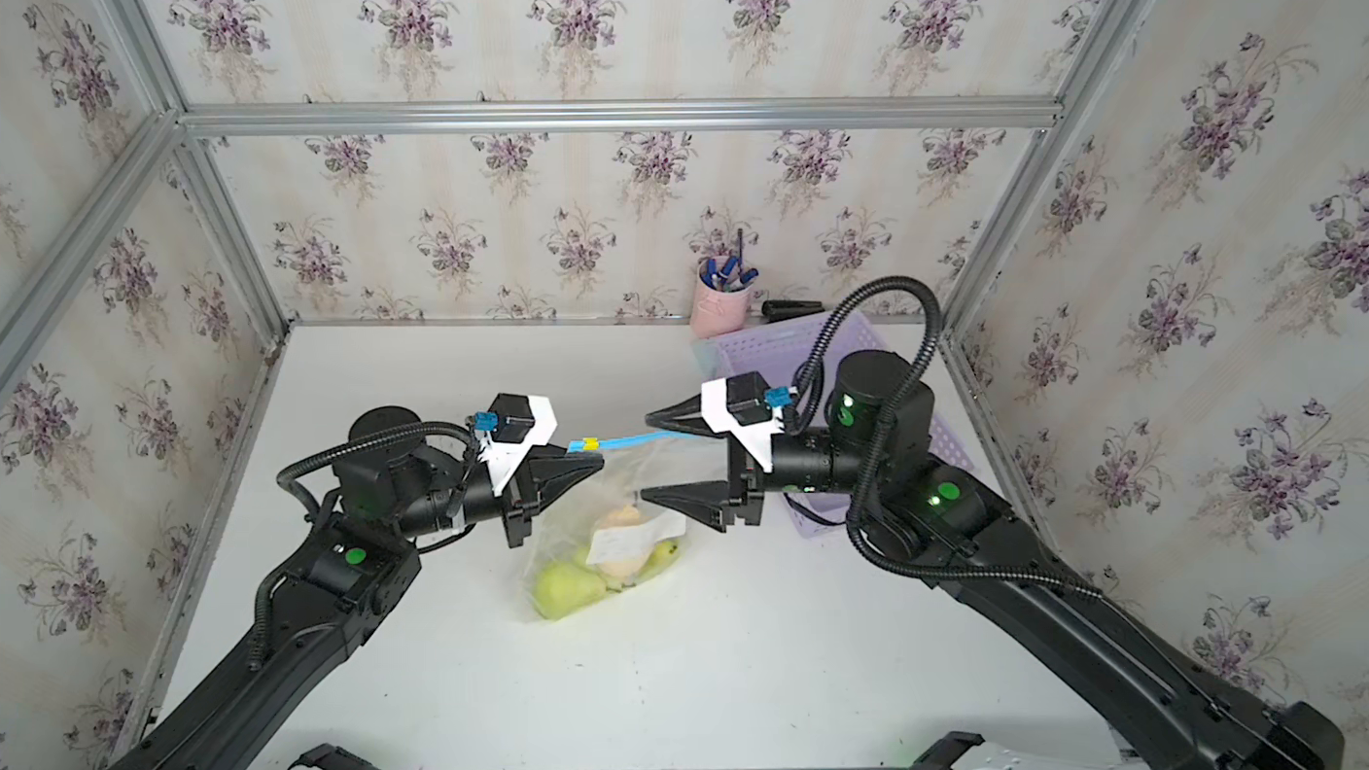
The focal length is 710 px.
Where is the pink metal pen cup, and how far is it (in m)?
(713, 311), 1.150 m
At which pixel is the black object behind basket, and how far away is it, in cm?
(774, 310), 124.4 cm
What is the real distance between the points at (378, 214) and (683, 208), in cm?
47.6
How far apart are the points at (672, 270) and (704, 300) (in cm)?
8.4
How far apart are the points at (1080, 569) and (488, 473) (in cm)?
86.0
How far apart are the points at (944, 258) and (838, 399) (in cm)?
79.8
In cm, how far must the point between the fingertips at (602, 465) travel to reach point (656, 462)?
6.6
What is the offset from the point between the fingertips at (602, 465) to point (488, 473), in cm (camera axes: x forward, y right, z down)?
-4.9, -9.8, 0.2
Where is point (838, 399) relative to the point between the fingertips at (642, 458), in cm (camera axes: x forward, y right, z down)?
-8.2, 14.4, -5.3
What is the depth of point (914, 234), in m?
1.158
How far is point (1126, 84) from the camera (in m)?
0.896
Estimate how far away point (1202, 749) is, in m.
0.405
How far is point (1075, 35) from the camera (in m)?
0.911
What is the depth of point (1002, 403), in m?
1.151
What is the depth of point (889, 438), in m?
0.512
